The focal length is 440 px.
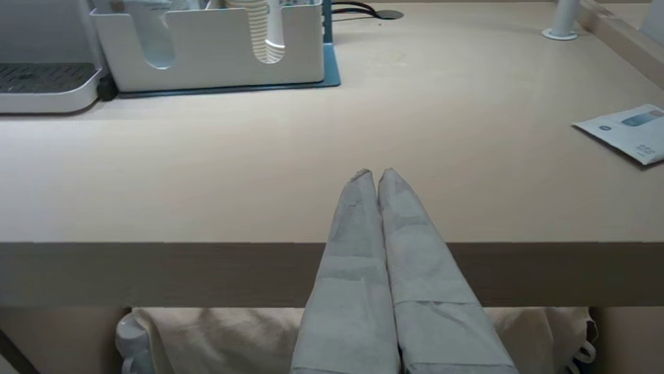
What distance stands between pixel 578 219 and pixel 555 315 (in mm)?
326

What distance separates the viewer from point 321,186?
429mm

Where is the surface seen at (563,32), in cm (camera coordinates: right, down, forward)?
(37.7, -25.2, 72.7)

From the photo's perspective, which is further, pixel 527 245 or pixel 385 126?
pixel 385 126

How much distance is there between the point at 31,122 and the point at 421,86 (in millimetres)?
493

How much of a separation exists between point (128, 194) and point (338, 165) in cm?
20.7

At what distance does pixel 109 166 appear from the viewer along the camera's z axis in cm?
46.4

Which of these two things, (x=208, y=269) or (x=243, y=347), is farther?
(x=243, y=347)

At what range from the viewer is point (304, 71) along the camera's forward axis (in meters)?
0.593

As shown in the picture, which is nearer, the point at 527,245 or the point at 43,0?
the point at 527,245

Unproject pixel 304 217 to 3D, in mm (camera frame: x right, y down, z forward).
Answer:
(-25, 28, 395)

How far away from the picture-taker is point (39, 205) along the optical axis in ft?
1.363

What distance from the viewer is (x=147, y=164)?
1.526ft

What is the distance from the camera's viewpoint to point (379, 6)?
0.881 meters

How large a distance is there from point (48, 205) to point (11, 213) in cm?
3.1

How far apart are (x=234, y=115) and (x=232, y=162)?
0.103m

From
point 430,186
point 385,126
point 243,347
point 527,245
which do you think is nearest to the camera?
point 527,245

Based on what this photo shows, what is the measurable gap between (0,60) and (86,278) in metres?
0.399

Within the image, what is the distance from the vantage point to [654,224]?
37.7 centimetres

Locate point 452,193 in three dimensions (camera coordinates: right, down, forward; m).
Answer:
(0.114, 0.006, 0.417)

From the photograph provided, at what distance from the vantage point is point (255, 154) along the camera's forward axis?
1.566ft

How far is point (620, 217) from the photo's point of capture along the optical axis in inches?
15.20

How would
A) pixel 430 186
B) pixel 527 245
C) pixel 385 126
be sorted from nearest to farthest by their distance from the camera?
pixel 527 245, pixel 430 186, pixel 385 126
